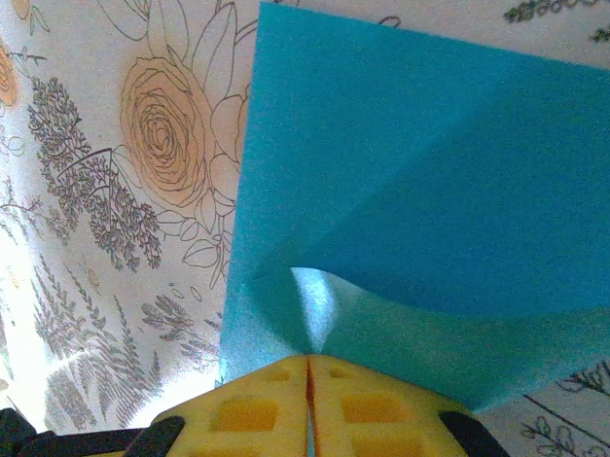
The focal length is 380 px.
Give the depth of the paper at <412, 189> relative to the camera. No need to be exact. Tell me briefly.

The camera is separated from the paper at <412, 189> by 6 centimetres.

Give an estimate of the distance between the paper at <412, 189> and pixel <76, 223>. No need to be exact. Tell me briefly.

The vector from the paper at <412, 189> to pixel <76, 223> has a length of 14 centimetres.

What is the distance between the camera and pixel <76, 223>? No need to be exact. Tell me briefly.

The distance from the camera to pixel <76, 223> is 15 centimetres.

